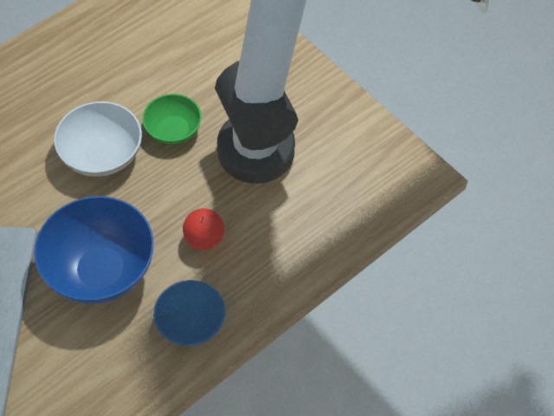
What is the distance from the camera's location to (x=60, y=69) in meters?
1.690

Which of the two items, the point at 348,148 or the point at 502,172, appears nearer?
the point at 348,148

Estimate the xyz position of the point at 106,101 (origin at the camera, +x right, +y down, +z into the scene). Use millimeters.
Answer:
(-278, -173, 1597)

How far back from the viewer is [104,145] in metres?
1.605

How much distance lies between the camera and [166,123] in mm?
1630

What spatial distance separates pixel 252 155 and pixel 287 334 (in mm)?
827

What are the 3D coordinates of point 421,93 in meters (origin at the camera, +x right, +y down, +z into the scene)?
(0.393, -0.313, 2.663)

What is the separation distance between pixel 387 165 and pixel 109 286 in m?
0.489

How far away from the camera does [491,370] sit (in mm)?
2246

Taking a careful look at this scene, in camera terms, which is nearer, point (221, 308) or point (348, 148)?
point (221, 308)

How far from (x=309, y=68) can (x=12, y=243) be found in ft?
1.928

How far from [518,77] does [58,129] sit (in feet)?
5.047

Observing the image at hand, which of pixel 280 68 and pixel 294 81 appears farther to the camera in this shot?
pixel 294 81

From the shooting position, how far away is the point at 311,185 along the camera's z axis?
1575mm

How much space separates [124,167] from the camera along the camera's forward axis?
1552 mm

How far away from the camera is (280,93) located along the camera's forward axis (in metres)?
1.440

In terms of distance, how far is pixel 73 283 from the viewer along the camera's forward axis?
1.467 m
